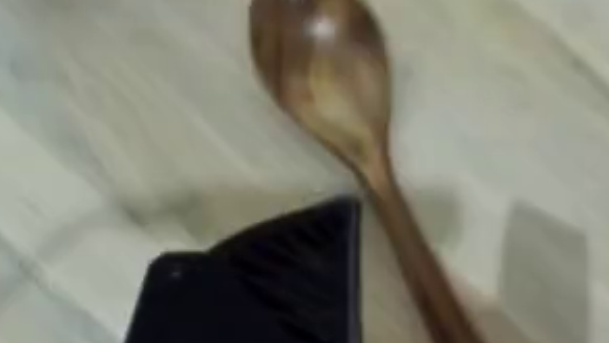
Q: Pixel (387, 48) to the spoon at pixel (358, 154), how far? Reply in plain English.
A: The direct distance between pixel (387, 48) and the spoon at pixel (358, 154) works out to 6.5 centimetres.
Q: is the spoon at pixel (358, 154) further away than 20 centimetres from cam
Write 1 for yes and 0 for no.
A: 1
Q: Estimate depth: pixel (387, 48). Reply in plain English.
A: In this image, the depth of pixel (387, 48) is roughly 40.7 centimetres.
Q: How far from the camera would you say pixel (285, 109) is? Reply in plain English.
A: From where the picture was taken, pixel (285, 109) is about 38.7 centimetres away.
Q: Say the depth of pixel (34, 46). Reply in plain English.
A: The estimated depth of pixel (34, 46) from the camera is 39.9 centimetres.
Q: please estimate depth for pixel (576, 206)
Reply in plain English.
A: Pixel (576, 206) has a depth from the camera of 39.5 centimetres.
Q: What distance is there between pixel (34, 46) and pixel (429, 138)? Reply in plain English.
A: The vector from pixel (34, 46) to pixel (429, 138) has a length of 20.9 centimetres.
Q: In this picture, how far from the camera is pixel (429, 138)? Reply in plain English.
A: Along the camera's viewing axis, pixel (429, 138) is 39.9 centimetres out.
